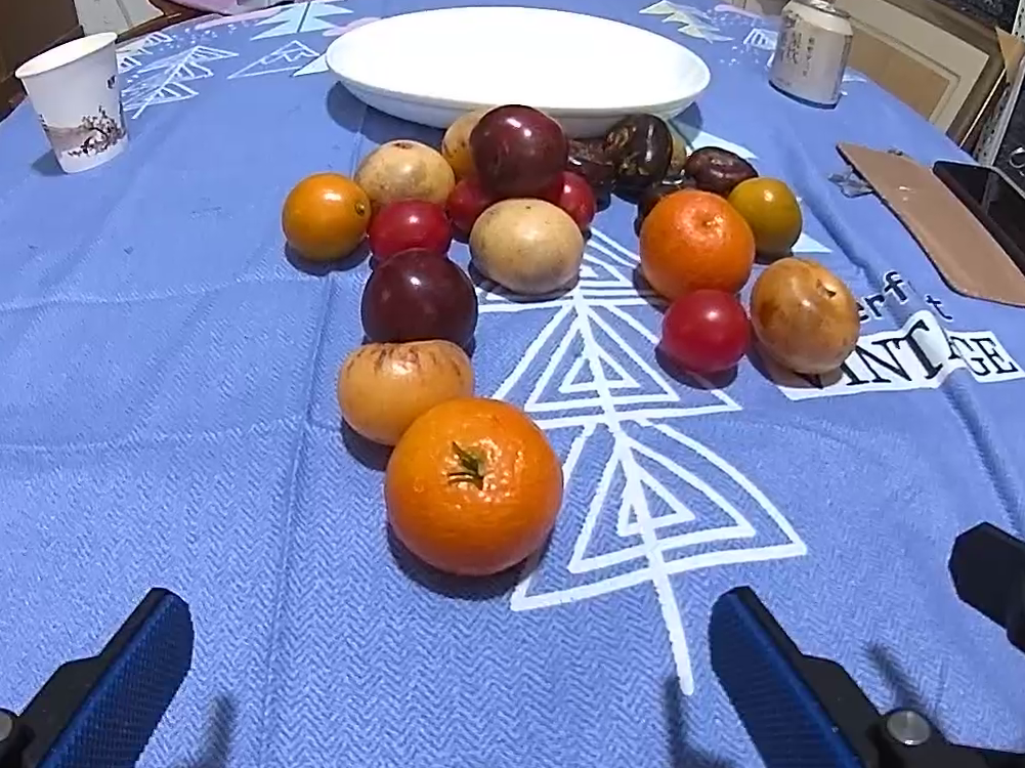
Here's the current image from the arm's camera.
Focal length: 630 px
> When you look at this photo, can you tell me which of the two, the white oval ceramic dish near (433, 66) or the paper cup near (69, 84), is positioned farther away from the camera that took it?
The white oval ceramic dish
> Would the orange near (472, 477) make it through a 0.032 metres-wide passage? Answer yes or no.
No
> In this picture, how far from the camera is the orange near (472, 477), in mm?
Roughly 145 millimetres
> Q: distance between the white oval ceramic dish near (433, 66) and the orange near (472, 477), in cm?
Roughly 38.6 centimetres
